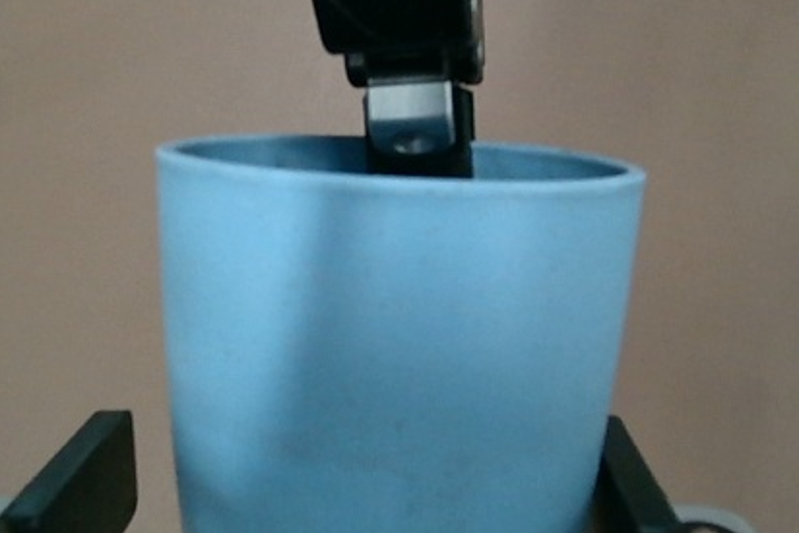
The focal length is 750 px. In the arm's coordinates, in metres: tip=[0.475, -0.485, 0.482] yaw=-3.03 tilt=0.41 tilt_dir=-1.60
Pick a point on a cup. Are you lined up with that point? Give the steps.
Cup: pixel (392, 345)
Going straight down, the gripper lands at: (354, 458)
Error right in the picture ≈ 0.005 m
Error up in the picture ≈ 0.017 m
Picture right, in the arm's axes = (cos(yaw), sin(yaw)) = (cos(-3.03), sin(-3.03)) = (-0.994, -0.111)
Picture up, in the arm's axes = (-sin(yaw), cos(yaw)) = (0.111, -0.994)
Move = error right · picture right + error up · picture up = 0.005 · (-0.994, -0.111) + 0.017 · (0.111, -0.994) = (-0.003, -0.017) m
New position = tip + move = (0.475, -0.485) + (-0.003, -0.017) = (0.472, -0.502) m
Distance to move = √((-0.003)² + (-0.017)²) = 0.017 m
Lined up (within 0.02 m)? 0.017 < 0.02, so yes
